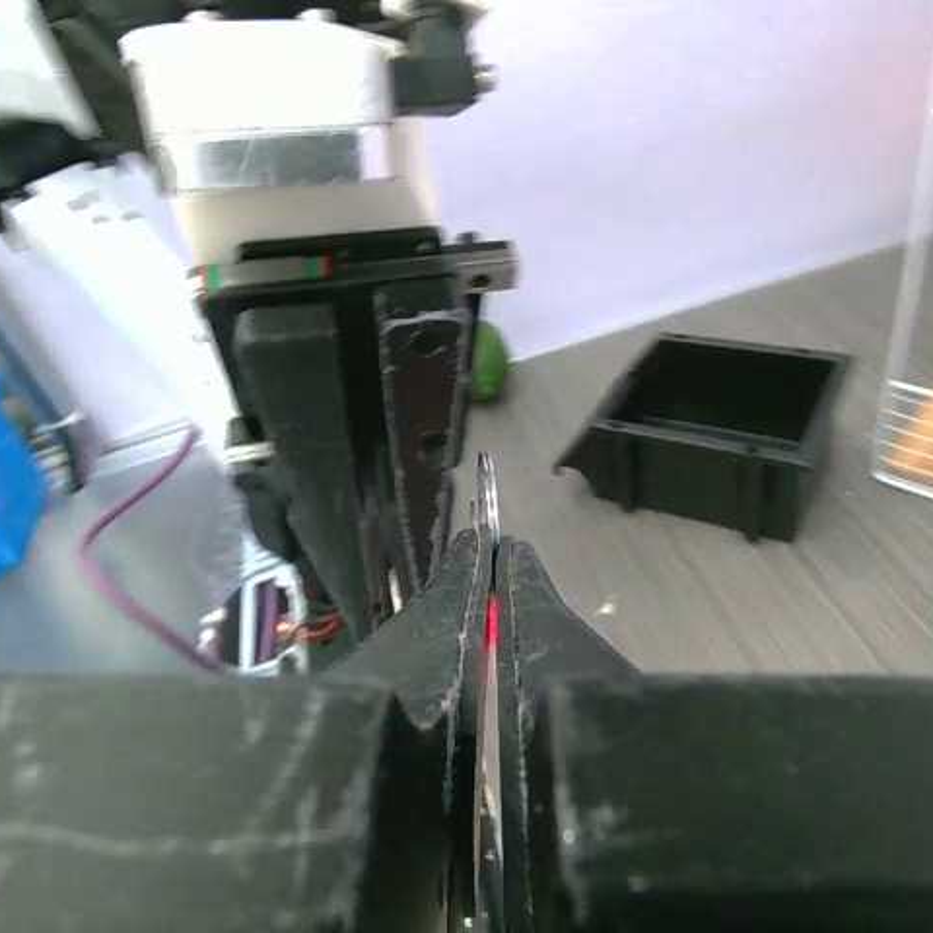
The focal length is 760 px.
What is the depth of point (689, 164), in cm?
70.9
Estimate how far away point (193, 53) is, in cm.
12.3
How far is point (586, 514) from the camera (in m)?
0.549
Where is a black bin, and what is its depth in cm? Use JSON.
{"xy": [733, 471], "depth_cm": 46.6}
